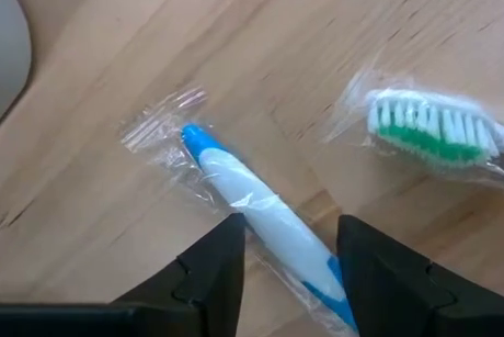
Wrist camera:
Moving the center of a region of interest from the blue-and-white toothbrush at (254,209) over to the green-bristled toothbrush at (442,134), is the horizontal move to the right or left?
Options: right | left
right
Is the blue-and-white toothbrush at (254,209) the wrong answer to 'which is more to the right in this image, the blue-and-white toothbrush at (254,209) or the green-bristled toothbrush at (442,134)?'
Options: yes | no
yes
